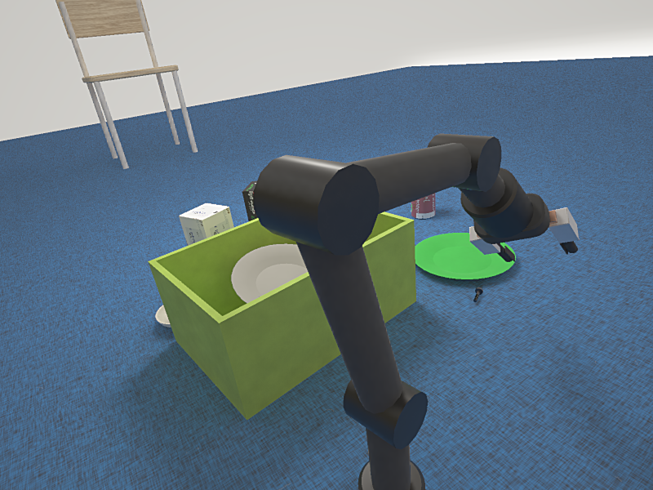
Q: Quick one: depth of the point at (0, 276)? (in centimetres) Roughly is fine.
A: Estimated at 112 centimeters.
Q: please estimate depth for the point at (330, 417)
(in centimetres) Roughly is fine.
A: Depth: 56 centimeters.
Q: Roughly how much farther back than the point at (481, 168) is the plate at (458, 257)? (in centimetres) Roughly is fine.
A: 51 centimeters farther.
Q: The point at (247, 149) is how far from the camera? (in centimetres) Roughly is fine.
A: Looks like 225 centimeters.
Q: Estimate the distance between the camera and the point at (211, 381). (in centimetres) Roughly is fine.
A: Its depth is about 66 centimeters.
Q: depth check: the point at (282, 275) vs the point at (303, 294), which is farther
A: The point at (282, 275).
